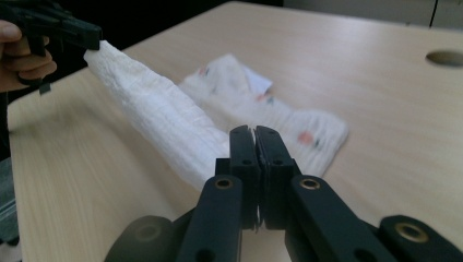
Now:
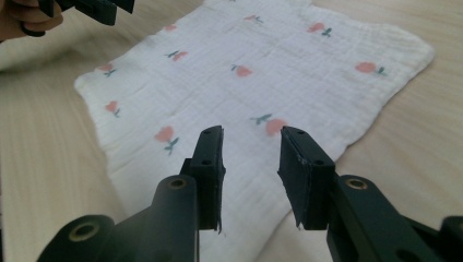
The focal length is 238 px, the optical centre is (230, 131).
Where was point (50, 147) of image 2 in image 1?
[66, 194]
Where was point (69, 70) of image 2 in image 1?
[80, 126]
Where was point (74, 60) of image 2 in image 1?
[85, 117]
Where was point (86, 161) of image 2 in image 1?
[100, 204]
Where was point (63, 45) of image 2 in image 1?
[74, 104]
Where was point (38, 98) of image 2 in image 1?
[52, 151]
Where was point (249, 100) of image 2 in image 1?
hidden
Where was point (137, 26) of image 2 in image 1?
hidden
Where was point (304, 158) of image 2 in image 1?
on the gripper
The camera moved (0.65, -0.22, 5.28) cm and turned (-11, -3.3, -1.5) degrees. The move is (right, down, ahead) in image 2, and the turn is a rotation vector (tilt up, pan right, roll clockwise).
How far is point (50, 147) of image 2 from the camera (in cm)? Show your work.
In image 1: (66, 194)
Lens distortion: small
With the camera's turn undone = (66, 194) rotated by (11, 3.3, 1.5) degrees = (89, 142)
Disparity in x = 89 - 50 = 39 px
Pixels from centre = 89 - 230 = -141 px
Depth = (focal length * move right - pixels from centre * move ahead) / disparity = (238 * 0.65 - (-141) * 5.28) / 39 = (154.7 - (-744.48)) / 39 = 899.18 / 39 = 23.1 cm
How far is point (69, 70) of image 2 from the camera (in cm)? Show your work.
In image 1: (80, 126)
Lens distortion: small
With the camera's turn undone = (80, 126) rotated by (11, 3.3, 1.5) degrees = (96, 77)
Disparity in x = 96 - 69 = 27 px
Pixels from centre = 96 - 230 = -134 px
Depth = (focal length * move right - pixels from centre * move ahead) / disparity = (238 * 0.65 - (-134) * 5.28) / 27 = (154.7 - (-707.52)) / 27 = 862.22 / 27 = 31.9 cm
